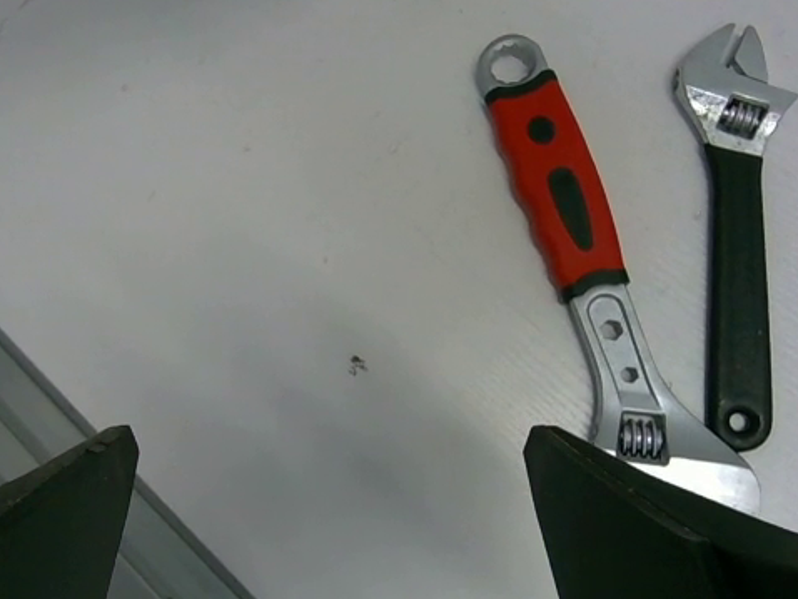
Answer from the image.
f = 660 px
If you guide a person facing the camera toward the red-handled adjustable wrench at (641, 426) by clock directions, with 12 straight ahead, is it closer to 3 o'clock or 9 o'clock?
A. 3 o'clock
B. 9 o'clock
B.
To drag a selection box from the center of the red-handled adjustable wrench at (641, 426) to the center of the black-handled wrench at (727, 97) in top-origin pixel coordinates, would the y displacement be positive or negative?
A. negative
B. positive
A.
